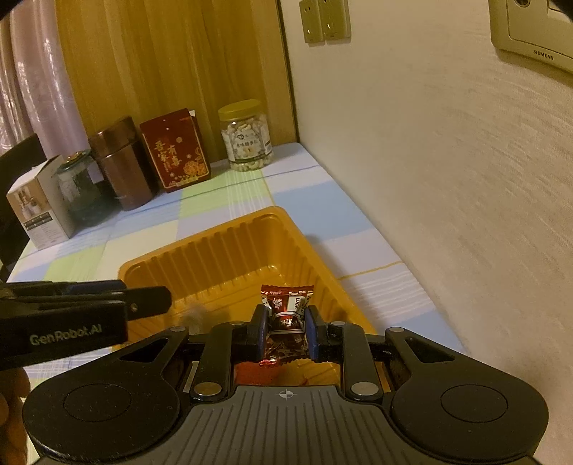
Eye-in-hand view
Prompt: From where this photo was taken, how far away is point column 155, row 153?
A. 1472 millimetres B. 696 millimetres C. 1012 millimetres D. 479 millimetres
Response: D

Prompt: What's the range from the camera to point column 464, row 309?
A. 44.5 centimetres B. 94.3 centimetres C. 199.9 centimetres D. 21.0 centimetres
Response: D

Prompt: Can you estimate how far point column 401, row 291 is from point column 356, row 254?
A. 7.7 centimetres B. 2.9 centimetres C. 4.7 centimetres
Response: A

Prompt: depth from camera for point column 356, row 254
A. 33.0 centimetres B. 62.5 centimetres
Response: A

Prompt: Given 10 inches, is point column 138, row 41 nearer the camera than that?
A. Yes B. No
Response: B

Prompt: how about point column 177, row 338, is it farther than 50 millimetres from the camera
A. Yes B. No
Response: A

